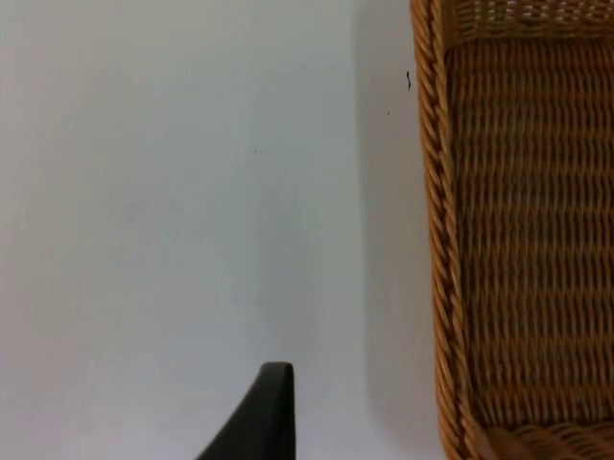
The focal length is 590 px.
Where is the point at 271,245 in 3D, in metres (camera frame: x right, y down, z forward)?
(-0.024, 0.003, 0.353)

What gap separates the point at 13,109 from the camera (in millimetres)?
363

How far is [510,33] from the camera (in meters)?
0.38

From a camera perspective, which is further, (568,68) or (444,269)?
(568,68)

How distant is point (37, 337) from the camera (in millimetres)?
332

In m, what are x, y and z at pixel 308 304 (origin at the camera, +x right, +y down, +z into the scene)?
(-0.001, 0.037, 0.346)

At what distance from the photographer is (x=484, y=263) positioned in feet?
1.13

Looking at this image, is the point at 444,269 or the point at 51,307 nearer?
the point at 444,269

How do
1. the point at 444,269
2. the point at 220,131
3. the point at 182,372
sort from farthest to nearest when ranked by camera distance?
the point at 220,131, the point at 182,372, the point at 444,269

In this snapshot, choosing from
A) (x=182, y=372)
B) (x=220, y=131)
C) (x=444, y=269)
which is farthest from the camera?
(x=220, y=131)

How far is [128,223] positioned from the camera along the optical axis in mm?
350

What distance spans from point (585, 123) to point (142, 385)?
0.31 metres

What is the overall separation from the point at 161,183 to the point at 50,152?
69mm

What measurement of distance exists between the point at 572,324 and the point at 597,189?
86 millimetres

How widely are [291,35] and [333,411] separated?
239 mm

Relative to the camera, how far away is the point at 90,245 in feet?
1.13

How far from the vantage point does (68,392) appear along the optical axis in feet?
1.07

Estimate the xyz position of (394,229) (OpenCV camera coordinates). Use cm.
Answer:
(5.1, -0.7, 36.0)

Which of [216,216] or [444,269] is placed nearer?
[444,269]

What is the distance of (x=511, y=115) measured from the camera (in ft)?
1.22

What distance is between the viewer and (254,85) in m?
0.38

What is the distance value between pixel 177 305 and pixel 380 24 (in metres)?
0.23

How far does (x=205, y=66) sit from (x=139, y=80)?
42 mm
